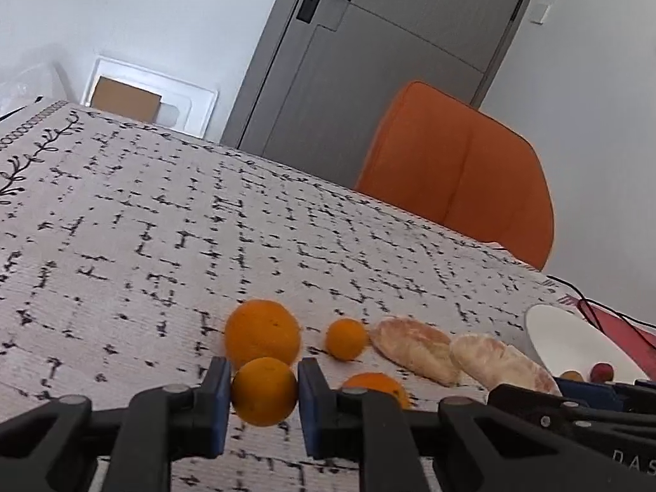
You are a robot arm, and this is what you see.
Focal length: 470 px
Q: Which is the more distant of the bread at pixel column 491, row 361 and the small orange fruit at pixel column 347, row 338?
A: small orange fruit
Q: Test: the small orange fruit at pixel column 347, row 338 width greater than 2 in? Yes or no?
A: no
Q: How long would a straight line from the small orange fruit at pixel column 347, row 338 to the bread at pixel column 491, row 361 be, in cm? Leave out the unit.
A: 8.4
